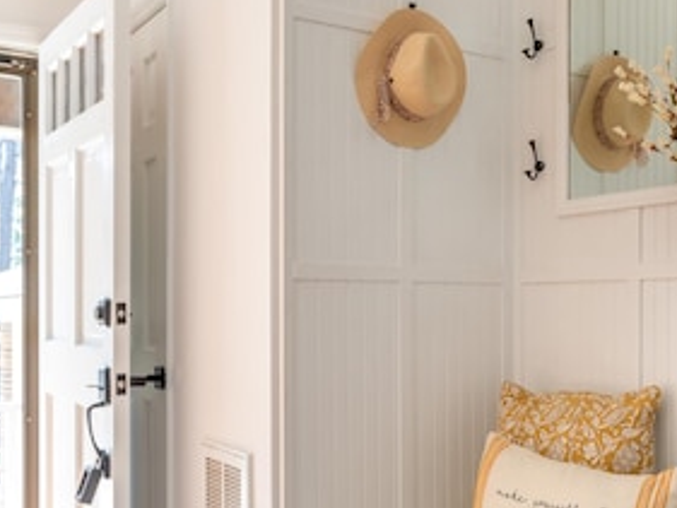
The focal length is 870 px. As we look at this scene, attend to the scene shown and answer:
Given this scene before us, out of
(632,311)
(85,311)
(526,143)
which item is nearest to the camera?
(632,311)

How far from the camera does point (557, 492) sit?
5.83ft

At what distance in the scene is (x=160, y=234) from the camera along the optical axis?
3035mm

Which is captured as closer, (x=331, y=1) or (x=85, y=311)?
(x=331, y=1)

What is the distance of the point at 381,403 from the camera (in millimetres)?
2235

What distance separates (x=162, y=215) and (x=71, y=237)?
11.5 inches

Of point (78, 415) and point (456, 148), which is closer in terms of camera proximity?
point (456, 148)

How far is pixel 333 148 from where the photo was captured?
223 cm

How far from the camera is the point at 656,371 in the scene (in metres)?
1.97

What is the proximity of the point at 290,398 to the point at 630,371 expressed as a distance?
83 cm

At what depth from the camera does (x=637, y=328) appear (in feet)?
6.66

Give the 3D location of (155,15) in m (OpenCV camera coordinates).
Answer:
(-0.58, -0.78, 3.04)

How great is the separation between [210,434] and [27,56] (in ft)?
6.24

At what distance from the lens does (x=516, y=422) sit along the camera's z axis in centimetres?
212

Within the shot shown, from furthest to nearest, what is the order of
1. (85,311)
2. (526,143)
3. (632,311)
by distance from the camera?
1. (85,311)
2. (526,143)
3. (632,311)

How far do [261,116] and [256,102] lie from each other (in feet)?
0.18

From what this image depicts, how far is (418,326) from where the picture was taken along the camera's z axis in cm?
230

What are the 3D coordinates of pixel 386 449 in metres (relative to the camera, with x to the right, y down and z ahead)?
(0.13, 0.50, 2.23)

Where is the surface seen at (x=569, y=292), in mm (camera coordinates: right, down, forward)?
(613, 102, 2246)

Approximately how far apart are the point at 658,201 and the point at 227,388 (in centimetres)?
122

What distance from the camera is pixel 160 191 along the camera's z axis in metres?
3.04

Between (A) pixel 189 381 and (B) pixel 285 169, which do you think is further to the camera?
(A) pixel 189 381

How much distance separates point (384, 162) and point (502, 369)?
0.67 m
